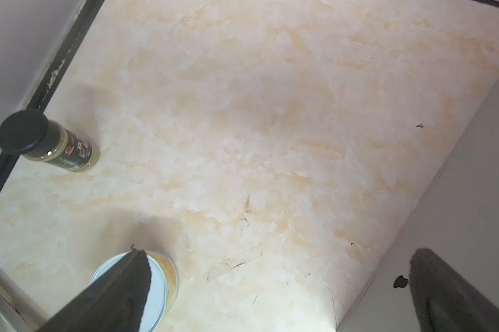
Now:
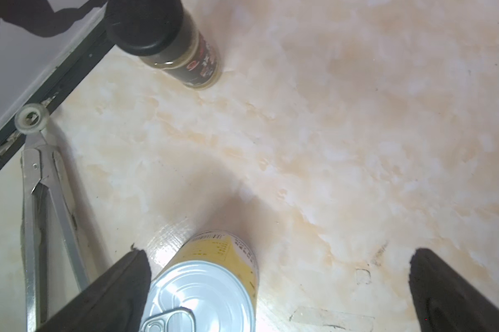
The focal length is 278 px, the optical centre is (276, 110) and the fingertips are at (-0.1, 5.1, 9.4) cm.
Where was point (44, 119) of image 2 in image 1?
out of view
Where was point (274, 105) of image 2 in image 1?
[144, 153]
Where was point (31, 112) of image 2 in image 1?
out of view
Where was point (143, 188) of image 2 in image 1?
[67, 258]
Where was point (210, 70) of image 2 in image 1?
[87, 151]
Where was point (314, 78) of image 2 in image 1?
[164, 125]
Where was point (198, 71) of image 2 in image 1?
[77, 154]
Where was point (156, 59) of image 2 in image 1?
[38, 153]
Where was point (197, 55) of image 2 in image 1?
[70, 142]
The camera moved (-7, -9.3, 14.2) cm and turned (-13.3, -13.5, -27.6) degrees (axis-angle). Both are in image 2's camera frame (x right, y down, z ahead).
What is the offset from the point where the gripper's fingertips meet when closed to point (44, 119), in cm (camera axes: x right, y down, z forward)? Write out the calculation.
Match in image 1: out of view, so can't triangulate
Depth ≈ 22.5 cm
Right of the camera = (x - centre x) · depth / focal length = (44 - 276) · 22.5 / 278 = -18.8 cm
Down from the camera = (y - centre y) · depth / focal length = (119 - 110) · 22.5 / 278 = 0.7 cm
Offset = (right, down, depth) - fingertips = (-18.8, 0.7, 22.5) - (-0.1, 5.1, 9.4) = (-18.7, -4.4, 13.1) cm
Between the fingers? no
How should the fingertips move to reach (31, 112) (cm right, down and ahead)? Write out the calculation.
Match in image 1: out of view, so can't triangulate
Depth ≈ 22.8 cm
Right of the camera = (x - centre x) · depth / focal length = (31 - 276) · 22.8 / 278 = -20.1 cm
Down from the camera = (y - centre y) · depth / focal length = (112 - 110) · 22.8 / 278 = 0.2 cm
Offset = (right, down, depth) - fingertips = (-20.1, 0.2, 22.8) - (-0.1, 5.1, 9.4) = (-20.0, -4.9, 13.4) cm
Between the fingers? no
